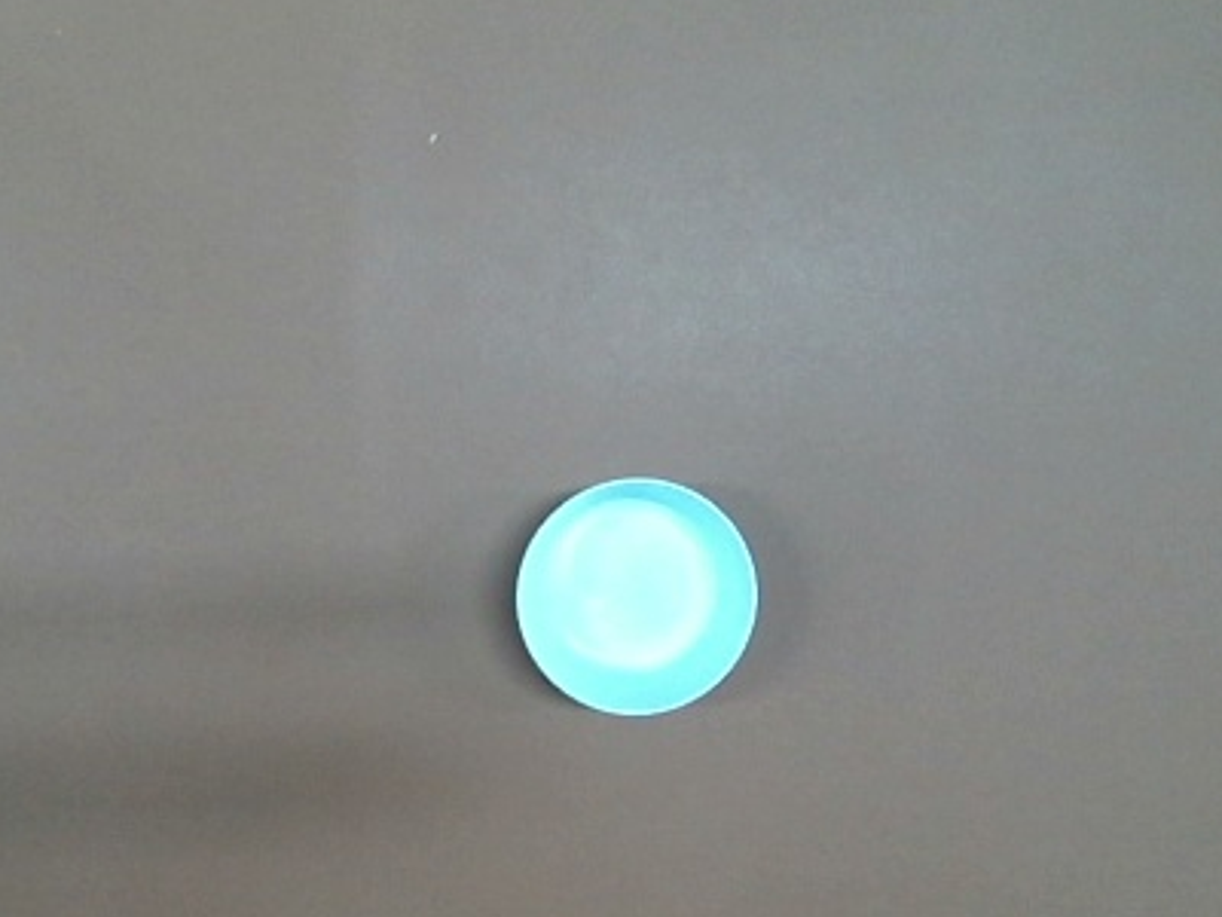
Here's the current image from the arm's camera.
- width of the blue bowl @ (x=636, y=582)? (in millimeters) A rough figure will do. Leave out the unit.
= 122
